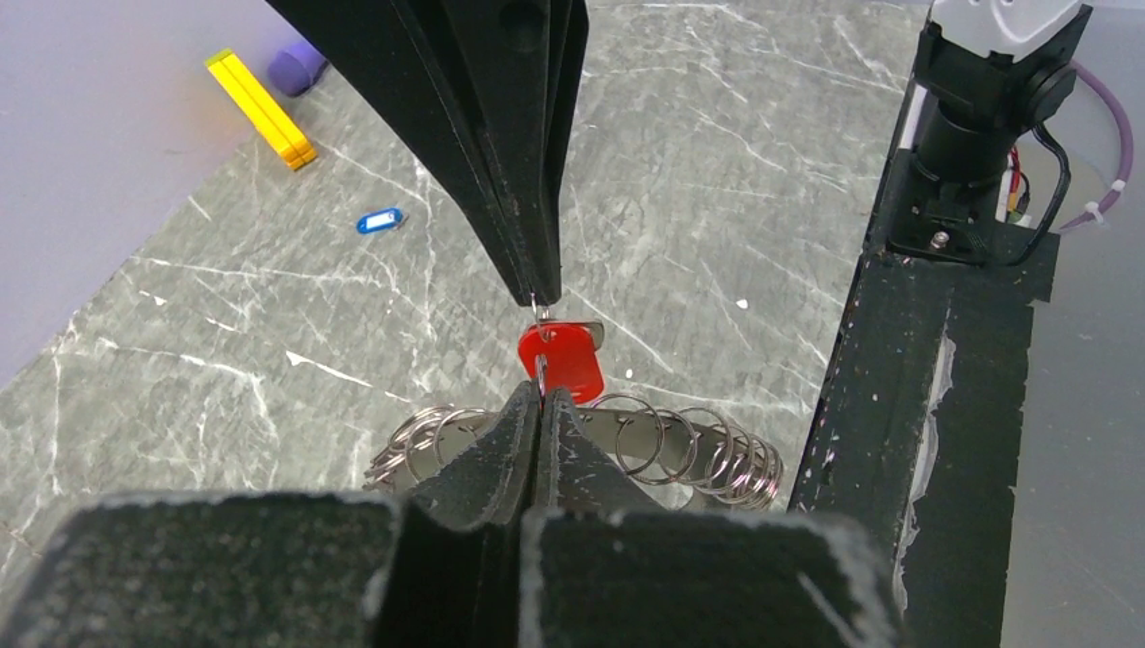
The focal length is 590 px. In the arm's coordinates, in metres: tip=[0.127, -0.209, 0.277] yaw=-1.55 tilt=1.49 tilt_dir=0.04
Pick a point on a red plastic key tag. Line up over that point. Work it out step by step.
Red plastic key tag: pixel (565, 362)
Where the gripper would land: (635, 589)
Gap right in the picture ≈ 0.001 m
Gap up in the picture ≈ 0.020 m
Picture right, in the arm's axes = (cos(yaw), sin(yaw)) = (cos(-1.55), sin(-1.55)) = (0.021, -1.000)
Picture up, in the arm's axes = (-sin(yaw), cos(yaw)) = (1.000, 0.021)
Move = gap right × picture right + gap up × picture up = 0.001 × (0.021, -1.000) + 0.020 × (1.000, 0.021) = (0.020, -0.001) m
Target = tip + move = (0.127, -0.209) + (0.020, -0.001) = (0.147, -0.210) m
Distance to move = √(0.020² + (-0.001)²) = 0.02002 m
Lined up before the move (within 0.02 m)? 0.02002 ≥ 0.02, so no
